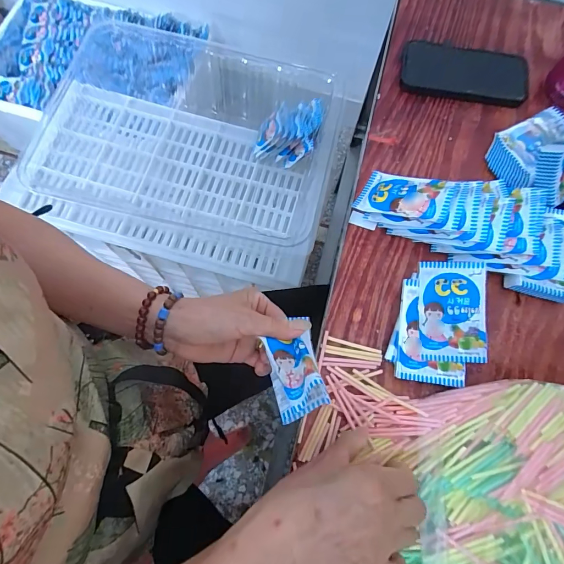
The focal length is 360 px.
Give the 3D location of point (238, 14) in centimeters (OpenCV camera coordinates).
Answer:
(-11.8, -73.2, 97.8)

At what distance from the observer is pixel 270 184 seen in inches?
27.05

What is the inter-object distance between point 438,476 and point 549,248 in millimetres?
256

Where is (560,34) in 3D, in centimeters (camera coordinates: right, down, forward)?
(40.7, -36.1, 52.1)

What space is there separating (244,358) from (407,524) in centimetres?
20.1

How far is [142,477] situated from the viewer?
0.34 m

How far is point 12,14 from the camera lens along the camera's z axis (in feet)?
3.37

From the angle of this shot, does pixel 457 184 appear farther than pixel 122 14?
No

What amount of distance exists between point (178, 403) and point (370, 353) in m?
0.25

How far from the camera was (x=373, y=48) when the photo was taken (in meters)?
0.90

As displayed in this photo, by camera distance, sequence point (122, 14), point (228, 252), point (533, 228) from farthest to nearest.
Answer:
point (122, 14) > point (228, 252) > point (533, 228)

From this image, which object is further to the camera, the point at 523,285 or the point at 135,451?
the point at 523,285

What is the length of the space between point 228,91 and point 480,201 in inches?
38.90

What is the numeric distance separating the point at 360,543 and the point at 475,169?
1.400 ft

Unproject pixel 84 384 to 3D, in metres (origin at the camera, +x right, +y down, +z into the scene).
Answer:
(-0.155, 0.080, 0.279)

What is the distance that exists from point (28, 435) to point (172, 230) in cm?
49.2

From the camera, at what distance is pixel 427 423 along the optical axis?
1.116 ft

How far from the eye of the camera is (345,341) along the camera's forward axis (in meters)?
0.39

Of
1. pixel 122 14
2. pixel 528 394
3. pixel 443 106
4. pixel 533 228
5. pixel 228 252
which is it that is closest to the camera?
pixel 528 394

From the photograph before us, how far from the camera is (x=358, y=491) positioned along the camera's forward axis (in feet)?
0.88

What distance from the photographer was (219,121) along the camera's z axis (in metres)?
0.74

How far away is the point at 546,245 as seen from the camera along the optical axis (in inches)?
14.73
